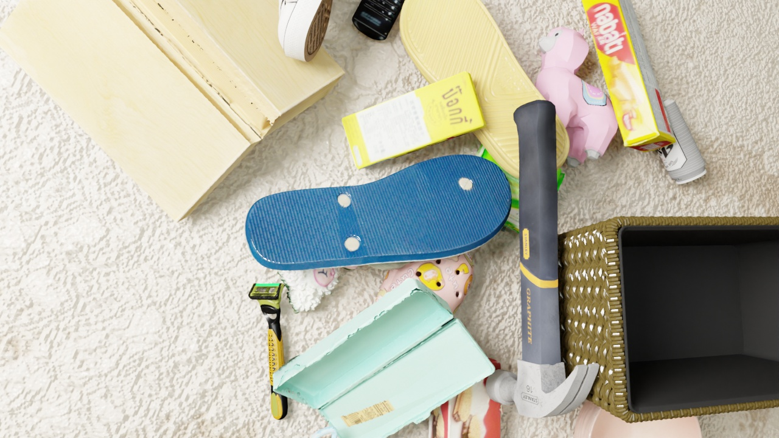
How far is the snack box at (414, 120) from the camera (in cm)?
60.7
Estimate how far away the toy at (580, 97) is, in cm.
68.4
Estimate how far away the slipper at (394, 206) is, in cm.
59.4
